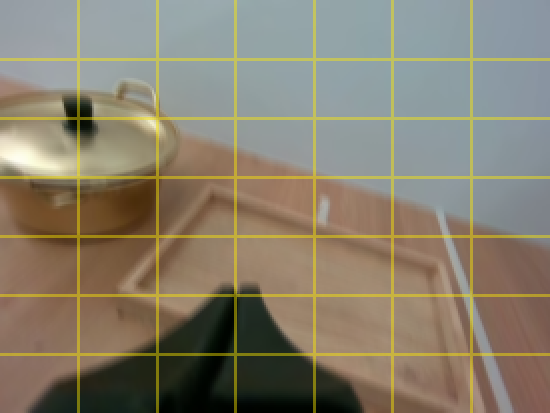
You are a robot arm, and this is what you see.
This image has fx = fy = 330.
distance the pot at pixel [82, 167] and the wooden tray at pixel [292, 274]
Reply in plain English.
Around 19.5 centimetres.
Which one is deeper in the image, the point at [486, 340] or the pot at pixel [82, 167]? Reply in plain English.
the point at [486, 340]
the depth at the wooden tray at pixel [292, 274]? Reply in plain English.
About 30.2 centimetres from the camera.
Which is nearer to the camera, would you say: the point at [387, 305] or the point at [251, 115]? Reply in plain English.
The point at [387, 305] is closer to the camera.
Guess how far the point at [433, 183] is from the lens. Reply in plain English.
About 45.8 centimetres from the camera.
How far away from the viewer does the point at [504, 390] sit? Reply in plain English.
Somewhere near 26.1 centimetres.
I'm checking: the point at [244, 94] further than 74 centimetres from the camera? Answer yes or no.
No.
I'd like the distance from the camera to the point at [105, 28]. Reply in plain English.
Roughly 44.8 centimetres from the viewpoint.
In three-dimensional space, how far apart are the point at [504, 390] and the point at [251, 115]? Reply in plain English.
Looks like 40.6 centimetres.
